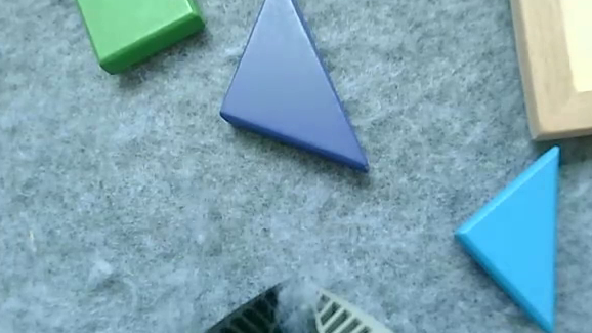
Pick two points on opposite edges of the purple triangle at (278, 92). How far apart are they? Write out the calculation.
True size ≈ 3.2 cm
Opposite edges: (223, 117), (327, 71)
Apparent size = √((327 − 223)² + (117 − 71)²) = 114 px
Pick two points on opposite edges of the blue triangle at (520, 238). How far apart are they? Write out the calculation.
True size ≈ 2.4 cm
Opposite edges: (456, 237), (556, 239)
Apparent size = √((556 − 456)² + (239 − 237)²) = 100 px
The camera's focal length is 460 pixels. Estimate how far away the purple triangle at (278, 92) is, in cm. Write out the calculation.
Distance from the camera = focal length × true size / apparent size = 460 × 3.2 / 114 = 12.9 cm
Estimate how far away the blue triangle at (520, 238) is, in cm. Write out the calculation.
Distance from the camera = focal length × true size / apparent size = 460 × 2.4 / 100 = 11.0 cm
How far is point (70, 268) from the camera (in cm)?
14.7
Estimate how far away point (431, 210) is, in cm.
13.0
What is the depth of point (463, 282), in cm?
12.7
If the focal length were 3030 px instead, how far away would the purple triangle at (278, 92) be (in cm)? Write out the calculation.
Distance from the camera = focal length × true size / apparent size = 3030 × 3.2 / 114 = 85.1 cm
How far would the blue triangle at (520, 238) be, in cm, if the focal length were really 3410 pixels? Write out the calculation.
Distance from the camera = focal length × true size / apparent size = 3410 × 2.4 / 100 = 81.8 cm
